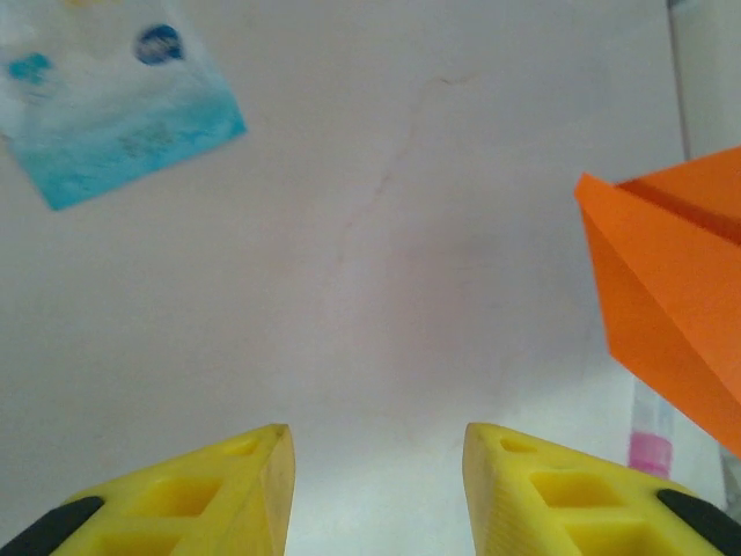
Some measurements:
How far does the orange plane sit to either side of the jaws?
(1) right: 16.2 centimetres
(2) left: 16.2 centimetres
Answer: 1
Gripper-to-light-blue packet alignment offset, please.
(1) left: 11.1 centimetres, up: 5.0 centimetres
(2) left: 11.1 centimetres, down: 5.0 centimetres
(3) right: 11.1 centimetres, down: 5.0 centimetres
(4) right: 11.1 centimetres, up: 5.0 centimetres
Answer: 1
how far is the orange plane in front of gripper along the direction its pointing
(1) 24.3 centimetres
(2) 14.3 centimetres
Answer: 2
